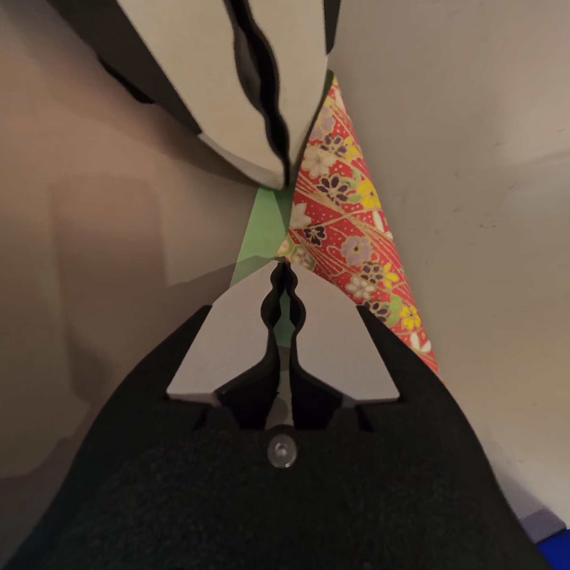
**What depth does the camera see the paper at <348, 234> at? Measure in millimetres.**
About 118 mm

**Any idea how far the point at <230, 154> is from the paper at <348, 234>? Measure in millimetres.**
About 65 mm

**Between the point at <188, 306> and the point at <506, 190>, which is nearer the lens?**
The point at <188, 306>

**At what distance from the camera does the table at <92, 234> appear? Measure in millimetres.**
About 126 mm

**camera-to-point at <128, 147> minus camera-to-point at <230, 154>? Measure in millimetres.**
About 23 mm

